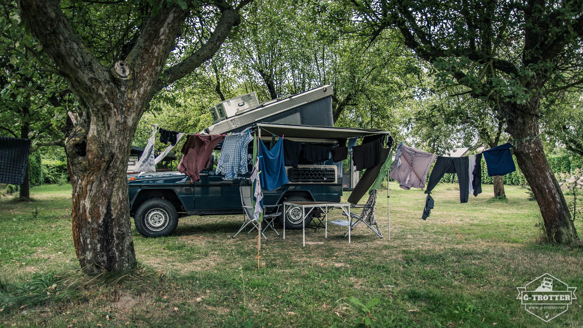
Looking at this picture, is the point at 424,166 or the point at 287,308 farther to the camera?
the point at 424,166

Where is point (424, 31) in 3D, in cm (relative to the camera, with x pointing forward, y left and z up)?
(716, -256, 256)

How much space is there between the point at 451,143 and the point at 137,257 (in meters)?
13.3

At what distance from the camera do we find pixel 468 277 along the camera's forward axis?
4855 mm

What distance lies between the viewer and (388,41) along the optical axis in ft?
40.9

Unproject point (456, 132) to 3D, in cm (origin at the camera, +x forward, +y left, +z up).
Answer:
(1521, -677, 130)

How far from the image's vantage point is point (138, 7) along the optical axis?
6.21 meters

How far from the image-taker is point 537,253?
602 centimetres

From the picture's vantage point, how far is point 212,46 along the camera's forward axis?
5.38 meters

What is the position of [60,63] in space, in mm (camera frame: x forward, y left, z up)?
(3881, 2417, 1050)

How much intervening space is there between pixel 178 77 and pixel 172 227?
369 centimetres

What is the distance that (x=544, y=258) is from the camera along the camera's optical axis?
5.65 m

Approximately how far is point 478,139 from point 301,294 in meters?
14.0

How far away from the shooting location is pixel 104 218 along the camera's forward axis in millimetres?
4176

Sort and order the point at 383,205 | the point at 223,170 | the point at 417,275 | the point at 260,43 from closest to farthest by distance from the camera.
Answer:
the point at 417,275
the point at 223,170
the point at 260,43
the point at 383,205

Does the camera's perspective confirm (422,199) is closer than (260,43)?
No

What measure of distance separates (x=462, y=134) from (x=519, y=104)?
973 cm

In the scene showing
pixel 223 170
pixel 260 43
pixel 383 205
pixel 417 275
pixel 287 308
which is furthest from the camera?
pixel 383 205

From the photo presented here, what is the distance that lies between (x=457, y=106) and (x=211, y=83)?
1096 cm

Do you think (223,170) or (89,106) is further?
(223,170)

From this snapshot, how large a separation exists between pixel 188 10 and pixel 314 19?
519 cm

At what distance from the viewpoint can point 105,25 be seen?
278 inches

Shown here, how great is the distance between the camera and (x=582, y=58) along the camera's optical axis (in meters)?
6.52
